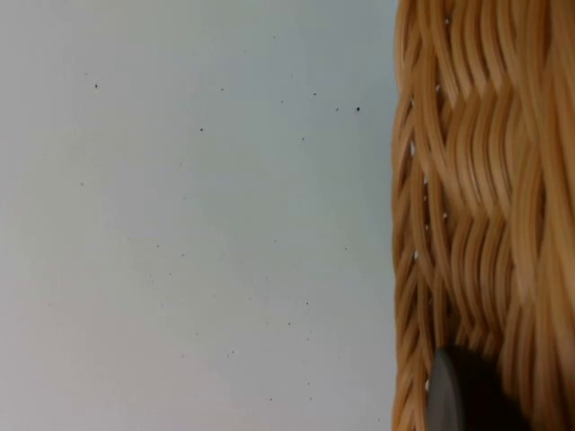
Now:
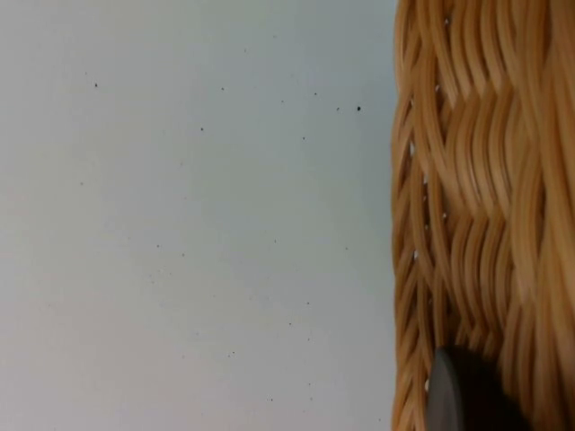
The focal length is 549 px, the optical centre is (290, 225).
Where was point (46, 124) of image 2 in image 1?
[45, 125]
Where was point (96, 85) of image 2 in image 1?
[96, 86]
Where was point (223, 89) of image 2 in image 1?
[222, 90]
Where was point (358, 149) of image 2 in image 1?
[357, 150]
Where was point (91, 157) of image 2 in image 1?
[90, 158]
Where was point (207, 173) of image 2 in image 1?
[207, 174]
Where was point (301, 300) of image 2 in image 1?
[300, 300]
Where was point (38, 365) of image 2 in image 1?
[37, 366]
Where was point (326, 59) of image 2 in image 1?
[325, 60]
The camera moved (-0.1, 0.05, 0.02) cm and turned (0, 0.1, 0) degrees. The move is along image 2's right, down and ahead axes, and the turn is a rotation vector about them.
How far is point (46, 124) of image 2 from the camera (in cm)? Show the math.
Same point in image 1: (45, 125)
Lens distortion: small
Without the rotation = (45, 125) rotated by (0, -0.1, 0) degrees = (44, 125)
Parallax in x = 44 − 46 = -2 px, too small to triangulate
Depth ≈ 24.6 cm
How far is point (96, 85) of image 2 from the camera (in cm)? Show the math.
Same point in image 1: (96, 86)
Lens distortion: small
Without the rotation = (96, 86) rotated by (0, -0.1, 0) degrees = (95, 86)
Parallax in x = 95 − 96 = -1 px, too small to triangulate
Depth ≈ 25.4 cm
